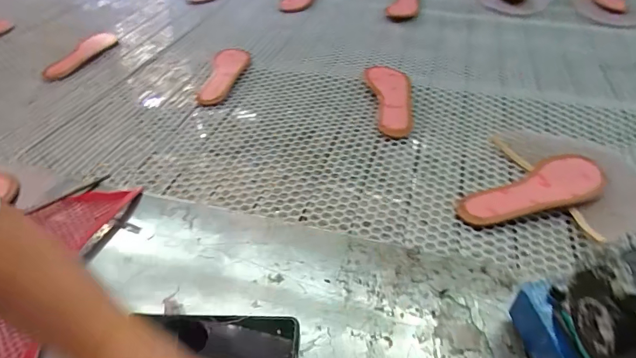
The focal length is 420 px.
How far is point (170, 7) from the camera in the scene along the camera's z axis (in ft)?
3.474

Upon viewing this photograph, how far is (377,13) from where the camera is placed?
105.4 cm

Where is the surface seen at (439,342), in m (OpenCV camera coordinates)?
(0.111, 0.149, 0.385)

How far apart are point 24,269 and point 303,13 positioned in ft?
3.054

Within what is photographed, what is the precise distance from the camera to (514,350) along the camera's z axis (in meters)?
0.379

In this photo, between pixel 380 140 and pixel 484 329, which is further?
pixel 380 140

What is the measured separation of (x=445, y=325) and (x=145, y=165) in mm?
456

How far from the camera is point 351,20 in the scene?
1034 millimetres

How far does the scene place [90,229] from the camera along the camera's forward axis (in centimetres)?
49.4

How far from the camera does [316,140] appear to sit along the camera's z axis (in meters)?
0.659

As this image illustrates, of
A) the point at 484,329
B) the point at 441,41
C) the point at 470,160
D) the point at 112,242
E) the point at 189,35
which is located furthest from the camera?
the point at 189,35

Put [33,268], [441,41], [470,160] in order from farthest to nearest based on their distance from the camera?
1. [441,41]
2. [470,160]
3. [33,268]

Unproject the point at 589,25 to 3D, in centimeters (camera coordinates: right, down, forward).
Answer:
(61.3, -34.6, 94.8)

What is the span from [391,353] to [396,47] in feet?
2.304

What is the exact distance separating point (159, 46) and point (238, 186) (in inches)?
19.29

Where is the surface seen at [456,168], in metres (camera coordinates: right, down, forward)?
(0.200, -0.015, 0.606)

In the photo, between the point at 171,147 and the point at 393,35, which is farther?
the point at 393,35

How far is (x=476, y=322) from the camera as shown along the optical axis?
39.8cm

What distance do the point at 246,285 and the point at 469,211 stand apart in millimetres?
290

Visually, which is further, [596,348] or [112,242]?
[112,242]

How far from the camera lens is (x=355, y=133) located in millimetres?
675

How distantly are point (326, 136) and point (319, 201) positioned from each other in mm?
149

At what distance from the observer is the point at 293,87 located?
78.0 centimetres
